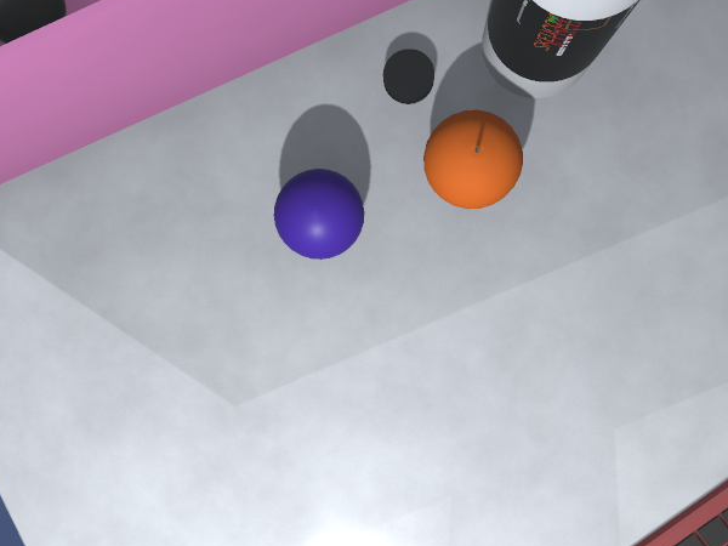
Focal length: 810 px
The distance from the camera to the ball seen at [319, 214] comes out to 51cm.
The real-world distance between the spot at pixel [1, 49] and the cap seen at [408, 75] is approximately 26cm.
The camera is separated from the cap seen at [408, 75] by 55cm.
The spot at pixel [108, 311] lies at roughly 57cm from the camera.
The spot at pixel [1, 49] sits 41cm from the camera.
